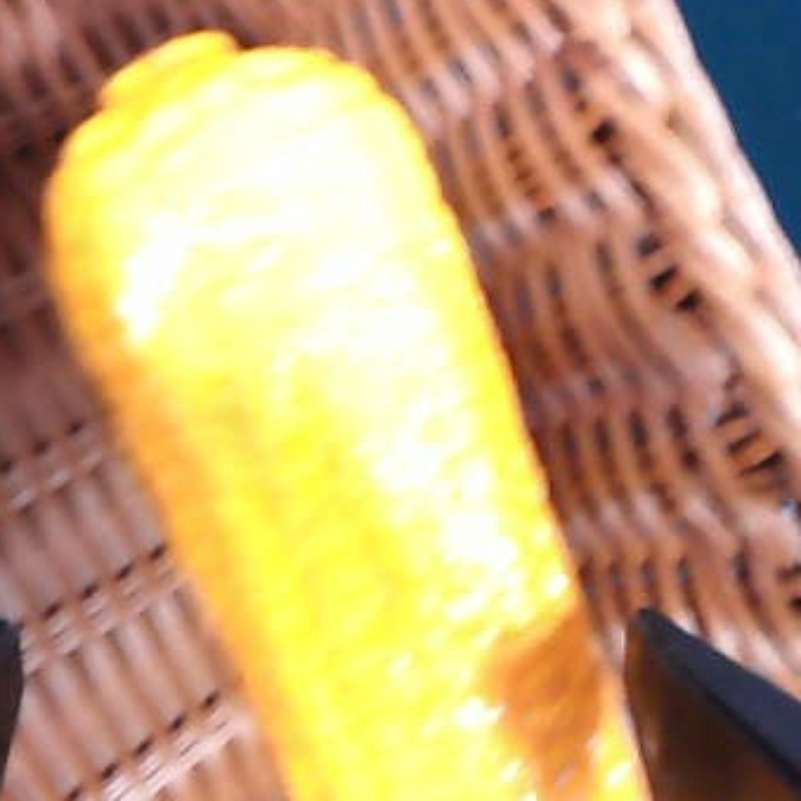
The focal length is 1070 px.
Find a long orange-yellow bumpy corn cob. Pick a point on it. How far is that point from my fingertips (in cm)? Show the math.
Where the fingertips would meet: at (335, 644), depth ≈ 12.3 cm
Long orange-yellow bumpy corn cob: at (346, 554), depth ≈ 11.7 cm
Forward = object depth - fingertip depth = 11.7 - 12.3 = -0.6 cm
Right of the fingertips ≈ 0.1 cm
Down from the fingertips ≈ -1.1 cm
Total distance = √(forward² + right² + down²) = √((-0.6)² + 0.1² + (-1.1)²) = 1.3 cm
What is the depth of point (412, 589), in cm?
11.7
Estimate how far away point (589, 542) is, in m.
0.15
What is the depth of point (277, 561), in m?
0.12
